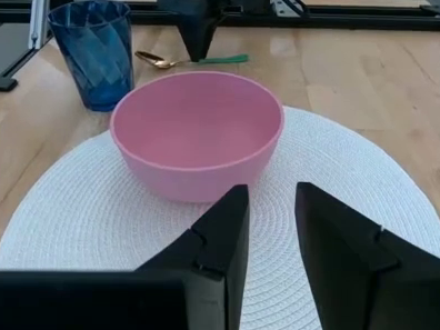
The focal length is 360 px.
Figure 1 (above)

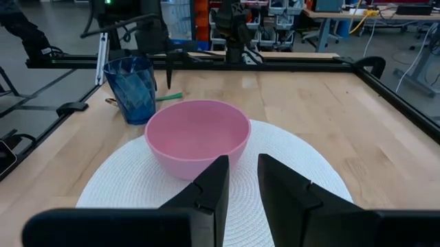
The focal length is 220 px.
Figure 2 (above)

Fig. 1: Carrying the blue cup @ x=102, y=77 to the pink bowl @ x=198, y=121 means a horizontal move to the right in the frame.
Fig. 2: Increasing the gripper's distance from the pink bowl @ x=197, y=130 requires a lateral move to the right.
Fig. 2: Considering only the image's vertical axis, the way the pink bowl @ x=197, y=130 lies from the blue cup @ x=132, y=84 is down.
